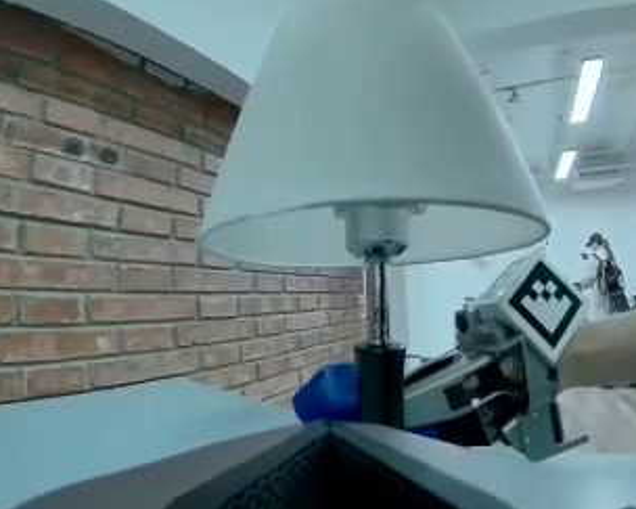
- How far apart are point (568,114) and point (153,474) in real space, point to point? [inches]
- Looks like 193.8 inches.
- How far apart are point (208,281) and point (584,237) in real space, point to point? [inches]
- Looks like 260.4 inches.
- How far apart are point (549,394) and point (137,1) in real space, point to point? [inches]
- Looks like 32.6 inches.
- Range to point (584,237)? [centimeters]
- The camera is 479.9 centimeters from point (584,237).
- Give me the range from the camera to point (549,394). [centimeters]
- Somewhere near 20.1 centimeters.
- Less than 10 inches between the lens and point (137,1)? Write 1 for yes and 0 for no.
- 0
